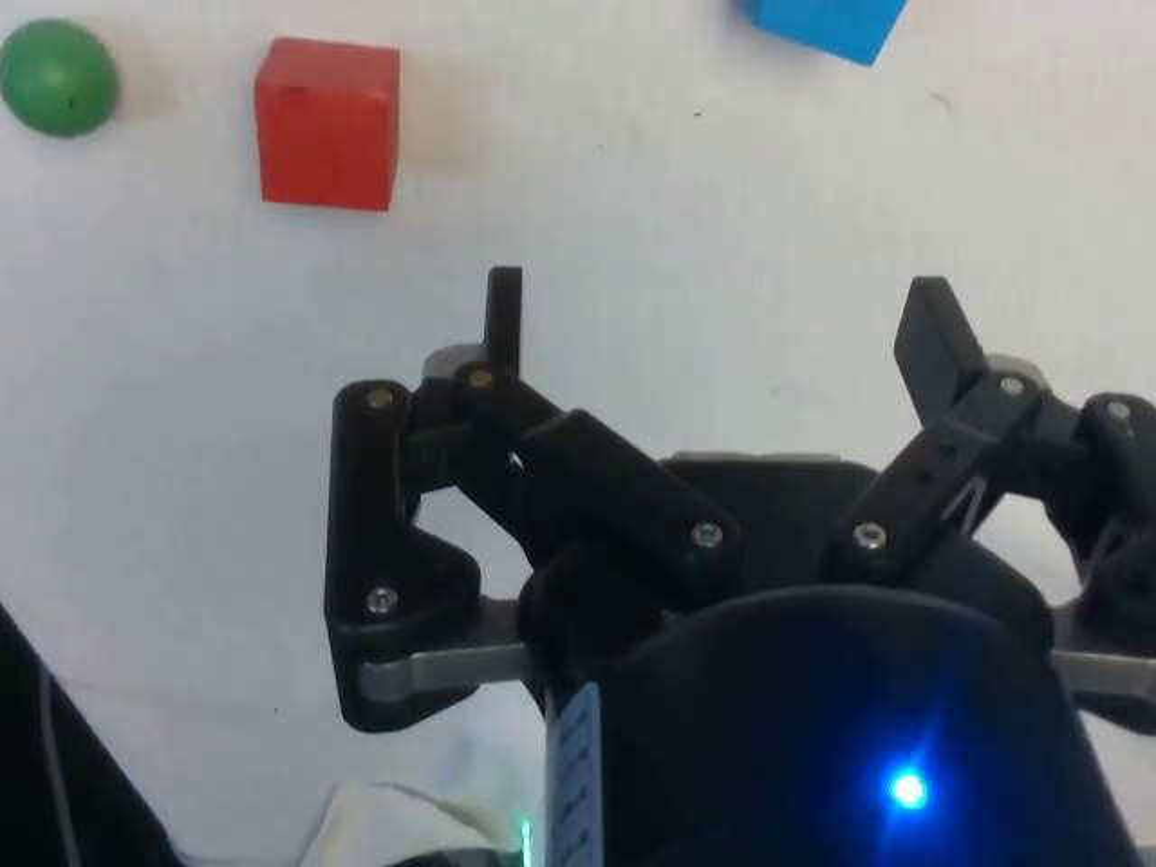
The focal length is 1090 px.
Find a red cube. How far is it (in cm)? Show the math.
Location: (327, 94)
Edges: (319, 204), (332, 44)
Size in pixels = sqrt((332 - 319)**2 + (204 - 44)**2) = 161 px
Actual size ~ 6.5 cm
Depth = focal length * actual size / size in pixels = 1090 * 6.5 / 161 = 44.0 cm
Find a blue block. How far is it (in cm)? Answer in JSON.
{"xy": [833, 35], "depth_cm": 40.6}
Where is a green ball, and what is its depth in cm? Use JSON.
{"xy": [58, 71], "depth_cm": 41.6}
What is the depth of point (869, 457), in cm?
60.3
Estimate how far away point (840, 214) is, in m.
0.508
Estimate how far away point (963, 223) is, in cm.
51.4
